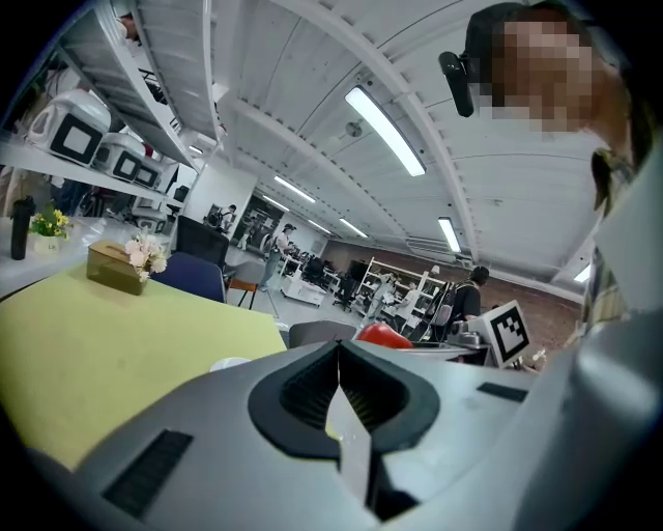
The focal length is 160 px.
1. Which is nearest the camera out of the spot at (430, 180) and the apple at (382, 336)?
The apple at (382, 336).
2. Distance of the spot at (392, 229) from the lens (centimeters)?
404 cm.
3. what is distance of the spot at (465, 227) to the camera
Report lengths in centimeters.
227 cm.
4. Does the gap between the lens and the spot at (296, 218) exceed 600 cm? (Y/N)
N.
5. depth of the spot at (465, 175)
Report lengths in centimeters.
155 cm.
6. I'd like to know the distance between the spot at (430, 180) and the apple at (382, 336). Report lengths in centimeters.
277 cm.
